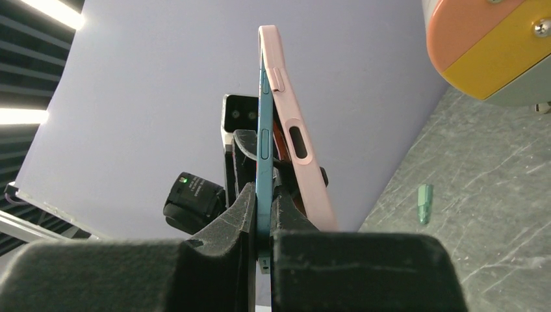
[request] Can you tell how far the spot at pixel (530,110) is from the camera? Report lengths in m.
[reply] Along the camera's viewing axis, the spot at pixel (530,110) is 0.451 metres out.
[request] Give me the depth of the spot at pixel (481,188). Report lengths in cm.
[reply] The spot at pixel (481,188) is at a depth of 46.8 centimetres.
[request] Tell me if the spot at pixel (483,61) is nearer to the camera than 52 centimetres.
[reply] yes
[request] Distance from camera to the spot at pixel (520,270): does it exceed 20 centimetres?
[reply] yes
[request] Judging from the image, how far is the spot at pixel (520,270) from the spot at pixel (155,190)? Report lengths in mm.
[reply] The vector from the spot at pixel (520,270) to the spot at pixel (155,190) has a length of 761 millimetres.
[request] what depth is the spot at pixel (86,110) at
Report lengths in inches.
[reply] From where the picture was taken, the spot at pixel (86,110) is about 28.1 inches away.
